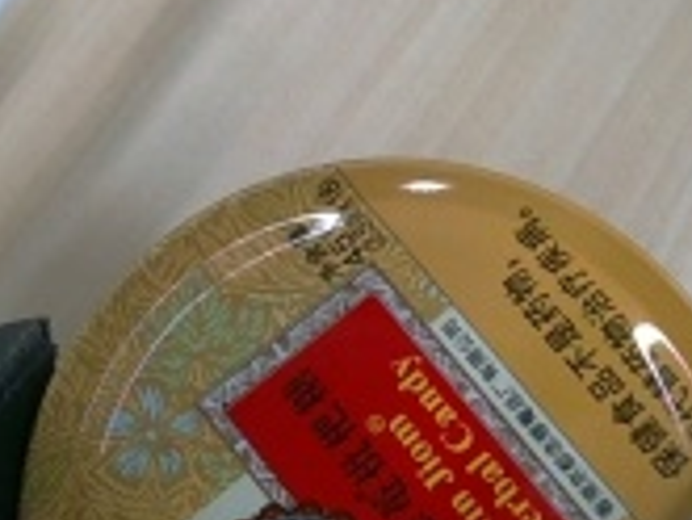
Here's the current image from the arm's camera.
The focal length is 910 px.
Compare the depth of the spot at pixel 639,106 and the spot at pixel 291,517; which is closer to the camera?
Answer: The spot at pixel 291,517.
In the actual world, the spot at pixel 65,396 is how far from the round gold candy tin near 400,509?
Answer: 31 mm or so.
Give the depth of the round gold candy tin near 400,509 relative to the camera.
Answer: 76 mm or so.
Give the depth of the spot at pixel 65,396 relative to the camera.
Answer: The depth is 79 mm.
Estimate how far from the lens the spot at pixel 165,341 is.
Answer: Approximately 78 mm.
How much distance separates the camera from the spot at pixel 509,304?
Answer: Roughly 79 mm from the viewpoint.
